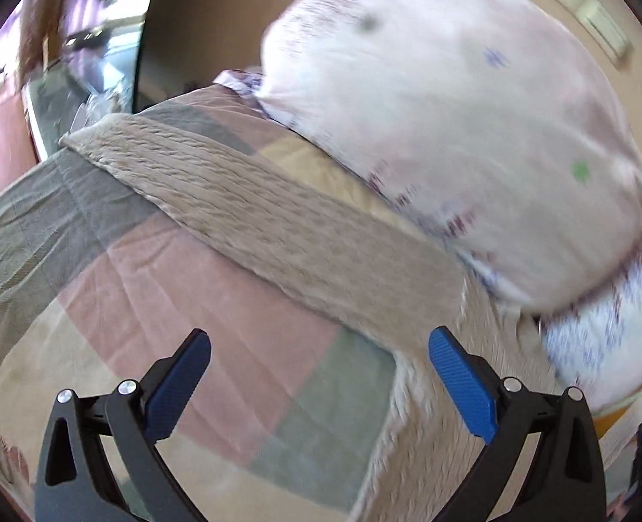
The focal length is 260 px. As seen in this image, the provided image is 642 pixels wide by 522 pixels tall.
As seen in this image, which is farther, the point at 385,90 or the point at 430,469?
the point at 385,90

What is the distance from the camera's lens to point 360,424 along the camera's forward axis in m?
0.16

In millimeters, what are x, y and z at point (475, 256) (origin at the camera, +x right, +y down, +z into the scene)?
(187, -5, 281)

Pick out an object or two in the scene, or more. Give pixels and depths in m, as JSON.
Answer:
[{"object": "pale printed pillow", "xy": [451, 119], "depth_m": 0.184}, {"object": "beige ribbed garment", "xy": [254, 205], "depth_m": 0.217}, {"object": "patchwork bedsheet", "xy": [160, 278], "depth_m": 0.153}]

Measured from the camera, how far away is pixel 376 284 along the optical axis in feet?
0.75

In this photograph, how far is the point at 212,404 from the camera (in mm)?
129

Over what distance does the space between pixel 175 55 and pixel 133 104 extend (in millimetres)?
217

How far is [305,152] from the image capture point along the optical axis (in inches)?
11.02

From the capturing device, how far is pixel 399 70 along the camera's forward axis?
0.18 meters

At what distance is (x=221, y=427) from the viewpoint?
12.4 centimetres

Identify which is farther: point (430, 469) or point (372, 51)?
point (372, 51)

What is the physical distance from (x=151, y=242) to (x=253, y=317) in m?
0.09

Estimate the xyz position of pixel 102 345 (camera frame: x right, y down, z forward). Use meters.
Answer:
(-0.134, 0.052, 0.114)

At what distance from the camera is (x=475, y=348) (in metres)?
0.24

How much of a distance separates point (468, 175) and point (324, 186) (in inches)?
5.76

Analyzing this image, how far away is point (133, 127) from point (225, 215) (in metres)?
0.16

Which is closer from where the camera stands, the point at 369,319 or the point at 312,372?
the point at 312,372

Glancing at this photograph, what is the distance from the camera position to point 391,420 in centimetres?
17.1
